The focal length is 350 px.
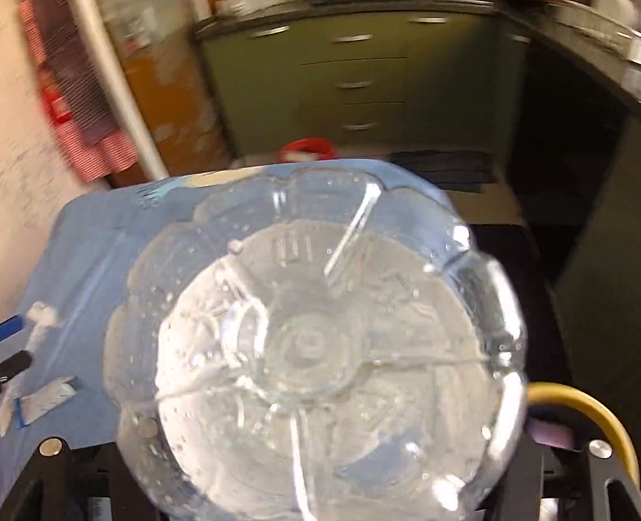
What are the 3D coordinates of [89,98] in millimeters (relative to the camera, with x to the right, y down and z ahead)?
(-749, -532, 860)

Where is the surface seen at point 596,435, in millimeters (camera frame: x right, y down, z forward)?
(287, 177, 242)

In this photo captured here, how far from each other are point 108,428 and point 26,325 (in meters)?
0.26

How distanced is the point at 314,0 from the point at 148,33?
76.4 cm

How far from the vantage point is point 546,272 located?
1004 millimetres

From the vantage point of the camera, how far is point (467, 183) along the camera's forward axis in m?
1.45

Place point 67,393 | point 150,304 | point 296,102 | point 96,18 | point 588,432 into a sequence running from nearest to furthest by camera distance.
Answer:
point 150,304 → point 588,432 → point 67,393 → point 96,18 → point 296,102

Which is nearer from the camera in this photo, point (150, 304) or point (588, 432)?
point (150, 304)

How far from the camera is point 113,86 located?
2.648ft

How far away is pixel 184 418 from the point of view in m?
0.07

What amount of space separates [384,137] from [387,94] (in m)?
0.23

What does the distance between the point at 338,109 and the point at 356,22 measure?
420 millimetres

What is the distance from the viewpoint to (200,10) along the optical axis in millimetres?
1238

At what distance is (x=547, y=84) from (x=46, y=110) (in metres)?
1.62

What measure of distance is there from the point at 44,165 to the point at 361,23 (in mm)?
1285

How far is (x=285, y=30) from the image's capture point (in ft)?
3.97

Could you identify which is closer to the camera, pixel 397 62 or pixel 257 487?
pixel 257 487

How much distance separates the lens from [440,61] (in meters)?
1.23

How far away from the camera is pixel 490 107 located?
135.2 cm

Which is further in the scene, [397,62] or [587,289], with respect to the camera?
[397,62]

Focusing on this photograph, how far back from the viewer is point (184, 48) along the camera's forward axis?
1.17 m

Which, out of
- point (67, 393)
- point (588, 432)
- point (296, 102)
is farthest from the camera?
point (296, 102)

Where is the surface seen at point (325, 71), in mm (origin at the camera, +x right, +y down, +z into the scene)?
(19, -808, 1341)
